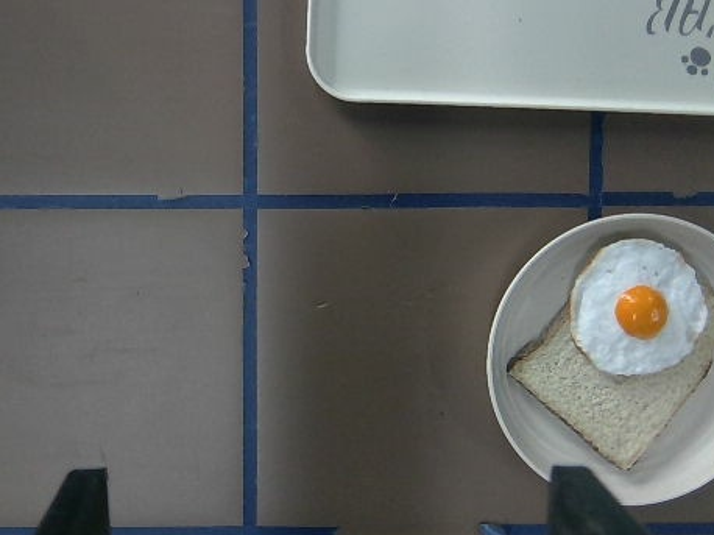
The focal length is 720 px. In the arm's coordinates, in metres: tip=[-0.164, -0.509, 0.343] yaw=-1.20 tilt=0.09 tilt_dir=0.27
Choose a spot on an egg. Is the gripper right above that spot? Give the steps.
Egg: at (638, 298)
Going straight down, the gripper lands at: (284, 297)
Error right in the picture ≈ 0.234 m
Error up in the picture ≈ -0.003 m
Picture right, in the arm's axes = (cos(yaw), sin(yaw)) = (cos(-1.20), sin(-1.20)) = (0.362, -0.932)
Picture up, in the arm's axes = (-sin(yaw), cos(yaw)) = (0.932, 0.362)
Move = error right × picture right + error up × picture up = 0.234 × (0.362, -0.932) + (-0.003) × (0.932, 0.362) = (0.082, -0.219) m
Goal = tip + move = (-0.164, -0.509) + (0.082, -0.219) = (-0.082, -0.728) m
Length of the move = √(0.082² + (-0.219)²) = 0.234 m
Lined up (within 0.02 m)? 0.234 ≥ 0.02, so no
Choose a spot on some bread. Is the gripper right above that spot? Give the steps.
Bread: at (616, 412)
Going straight down, the gripper lands at: (284, 297)
Error right in the picture ≈ 0.226 m
Error up in the picture ≈ -0.082 m
Picture right, in the arm's axes = (cos(yaw), sin(yaw)) = (cos(-1.20), sin(-1.20)) = (0.362, -0.932)
Picture up, in the arm's axes = (-sin(yaw), cos(yaw)) = (0.932, 0.362)
Move = error right × picture right + error up × picture up = 0.226 × (0.362, -0.932) + (-0.082) × (0.932, 0.362) = (0.005, -0.240) m
Goal = tip + move = (-0.164, -0.509) + (0.005, -0.240) = (-0.159, -0.749) m
Length of the move = √(0.005² + (-0.240)²) = 0.240 m
Lined up (within 0.02 m)? 0.240 ≥ 0.02, so no
